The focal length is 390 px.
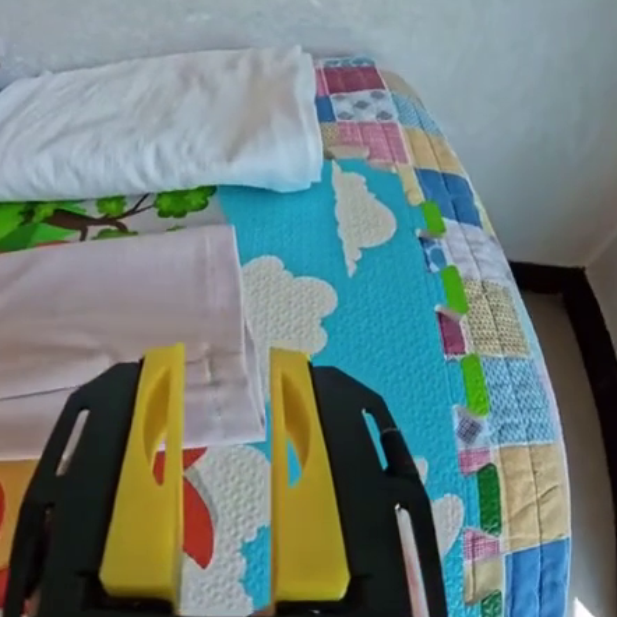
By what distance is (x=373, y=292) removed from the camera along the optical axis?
34.8 centimetres

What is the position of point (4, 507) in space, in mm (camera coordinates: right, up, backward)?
(-225, -148, -210)

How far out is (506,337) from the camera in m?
0.380

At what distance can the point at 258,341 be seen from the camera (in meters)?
0.313

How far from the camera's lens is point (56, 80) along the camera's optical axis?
50.6cm

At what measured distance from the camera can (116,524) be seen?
2.27 inches

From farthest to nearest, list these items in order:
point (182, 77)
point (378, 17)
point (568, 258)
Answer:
point (568, 258) > point (378, 17) > point (182, 77)

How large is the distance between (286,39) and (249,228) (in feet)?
1.566

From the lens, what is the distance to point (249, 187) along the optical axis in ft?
1.383

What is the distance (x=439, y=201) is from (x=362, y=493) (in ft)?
1.475

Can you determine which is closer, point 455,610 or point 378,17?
point 455,610

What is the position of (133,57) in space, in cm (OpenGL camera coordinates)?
(-30.2, 48.6, -61.7)

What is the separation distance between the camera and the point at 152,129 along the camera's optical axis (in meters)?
0.371

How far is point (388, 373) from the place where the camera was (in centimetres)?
30.5

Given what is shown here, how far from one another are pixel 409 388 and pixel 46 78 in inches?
28.25

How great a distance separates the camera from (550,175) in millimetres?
954

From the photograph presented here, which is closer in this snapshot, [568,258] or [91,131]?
[91,131]

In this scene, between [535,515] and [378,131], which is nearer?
[535,515]

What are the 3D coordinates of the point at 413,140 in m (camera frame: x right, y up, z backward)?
(0.150, 0.231, -0.520)

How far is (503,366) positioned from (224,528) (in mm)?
289

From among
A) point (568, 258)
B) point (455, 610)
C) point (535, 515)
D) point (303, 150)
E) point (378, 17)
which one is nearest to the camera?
point (455, 610)

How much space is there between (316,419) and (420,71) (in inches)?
32.59

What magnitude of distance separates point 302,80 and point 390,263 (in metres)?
0.225
